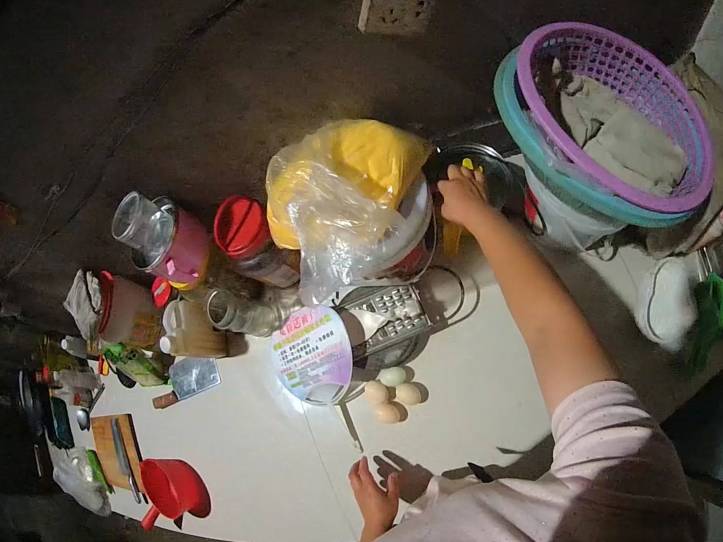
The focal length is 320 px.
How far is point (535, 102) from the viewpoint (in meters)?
0.277

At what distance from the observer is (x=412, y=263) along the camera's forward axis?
60.5 cm

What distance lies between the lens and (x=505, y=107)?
32.3cm

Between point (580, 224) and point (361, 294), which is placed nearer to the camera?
point (580, 224)

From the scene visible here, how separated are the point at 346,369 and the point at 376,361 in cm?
6.2

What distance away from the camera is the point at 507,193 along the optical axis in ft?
1.762

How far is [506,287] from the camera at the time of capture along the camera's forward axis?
0.346 meters

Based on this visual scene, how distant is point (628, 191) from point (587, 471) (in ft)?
0.922

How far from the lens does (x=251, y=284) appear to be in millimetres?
674

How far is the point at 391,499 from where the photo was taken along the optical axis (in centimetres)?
42.6

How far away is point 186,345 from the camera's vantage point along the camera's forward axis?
64.6 cm

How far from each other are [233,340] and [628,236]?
94.5cm

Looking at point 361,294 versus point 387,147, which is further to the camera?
point 361,294

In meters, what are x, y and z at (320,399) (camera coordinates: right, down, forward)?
(-0.089, 0.256, 0.595)

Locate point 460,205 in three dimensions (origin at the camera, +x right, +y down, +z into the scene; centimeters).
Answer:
(14.5, -9.8, 44.5)

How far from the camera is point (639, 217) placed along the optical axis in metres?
0.246

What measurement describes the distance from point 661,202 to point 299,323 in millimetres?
638

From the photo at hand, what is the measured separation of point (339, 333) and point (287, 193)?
0.279 meters

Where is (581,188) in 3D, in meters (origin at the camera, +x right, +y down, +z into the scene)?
(0.231, -0.090, 0.269)

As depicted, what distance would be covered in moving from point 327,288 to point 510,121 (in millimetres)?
314
